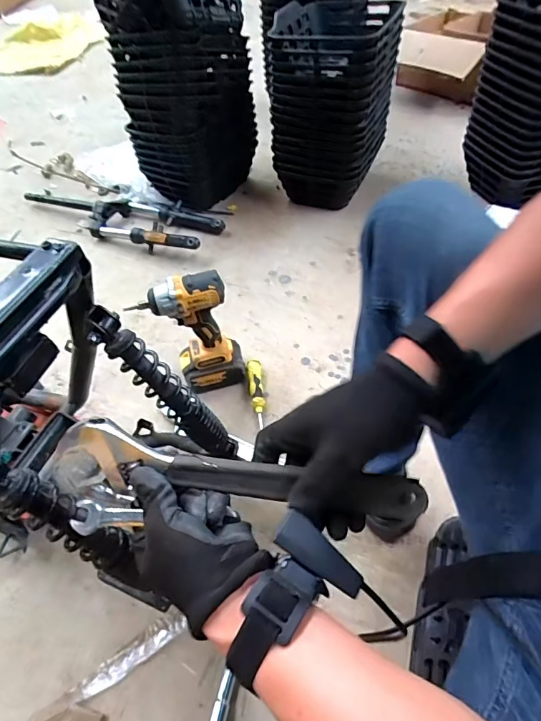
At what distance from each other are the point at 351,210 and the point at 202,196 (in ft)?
1.48

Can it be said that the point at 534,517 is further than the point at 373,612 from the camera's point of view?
No

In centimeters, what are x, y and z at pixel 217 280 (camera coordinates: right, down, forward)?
(-8.7, -13.3, 70.1)

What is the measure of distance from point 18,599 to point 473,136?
148.8cm

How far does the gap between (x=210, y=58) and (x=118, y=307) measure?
0.68 m

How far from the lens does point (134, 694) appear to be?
56.2 centimetres

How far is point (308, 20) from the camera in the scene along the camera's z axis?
117.4cm

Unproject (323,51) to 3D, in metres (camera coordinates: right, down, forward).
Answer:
(0.122, -0.717, 0.983)

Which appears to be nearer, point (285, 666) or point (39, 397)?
point (285, 666)

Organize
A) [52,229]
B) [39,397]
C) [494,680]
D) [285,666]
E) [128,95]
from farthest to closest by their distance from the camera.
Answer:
1. [52,229]
2. [128,95]
3. [39,397]
4. [494,680]
5. [285,666]

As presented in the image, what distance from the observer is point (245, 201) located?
1.35 m

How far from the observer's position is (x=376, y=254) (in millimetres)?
425

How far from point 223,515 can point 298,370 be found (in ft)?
1.94

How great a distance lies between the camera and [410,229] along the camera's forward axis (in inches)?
15.35

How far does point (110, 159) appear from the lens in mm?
1512

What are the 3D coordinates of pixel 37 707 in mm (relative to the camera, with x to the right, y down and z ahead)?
(-309, 461, 562)

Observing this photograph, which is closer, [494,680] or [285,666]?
[285,666]

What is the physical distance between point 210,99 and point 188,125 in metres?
0.10

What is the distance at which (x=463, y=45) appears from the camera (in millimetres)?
1612

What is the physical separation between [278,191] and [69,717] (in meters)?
1.32

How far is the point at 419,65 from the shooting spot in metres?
1.69

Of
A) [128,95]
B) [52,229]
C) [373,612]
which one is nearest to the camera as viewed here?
[373,612]

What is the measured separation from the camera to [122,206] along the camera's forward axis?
51.01 inches
